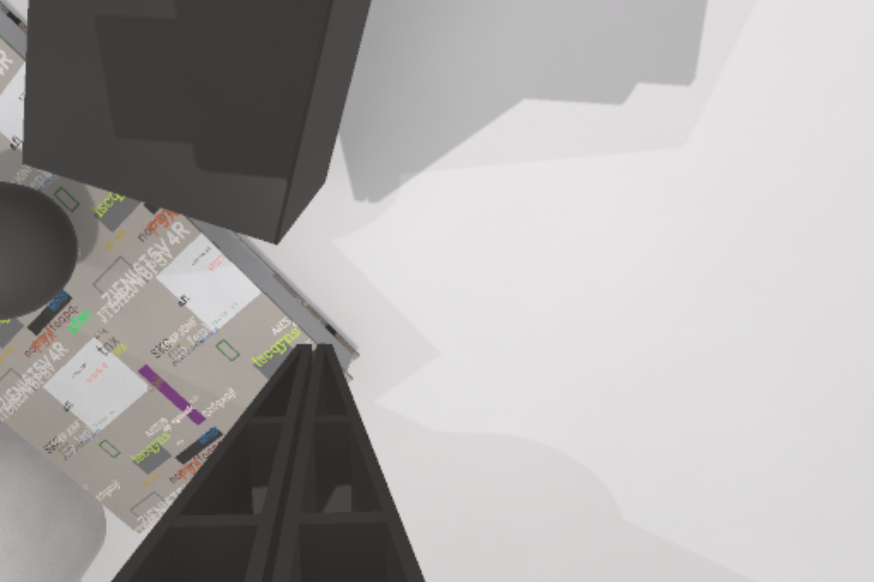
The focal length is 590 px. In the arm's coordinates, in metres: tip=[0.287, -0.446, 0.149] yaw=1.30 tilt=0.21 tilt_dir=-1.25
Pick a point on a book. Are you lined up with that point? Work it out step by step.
Book: pixel (131, 302)
Going straight down, the gripper lands at: (373, 233)
Offset right in the picture ≈ -0.079 m
Offset up in the picture ≈ -0.023 m
Picture right, in the arm's axes = (cos(yaw), sin(yaw)) = (cos(1.30), sin(1.30)) = (0.267, 0.964)
Picture up, in the arm's axes = (-sin(yaw), cos(yaw)) = (-0.964, 0.267)
Move = offset right × picture right + offset up × picture up = -0.079 × (0.267, 0.964) + (-0.023) × (-0.964, 0.267) = (0.001, -0.082) m
Target = tip + move = (0.287, -0.446) + (0.001, -0.082) = (0.288, -0.528) m
Length of the move = √(0.001² + (-0.082)²) = 0.082 m
Lined up (within 0.02 m)? 0.082 ≥ 0.02, so no
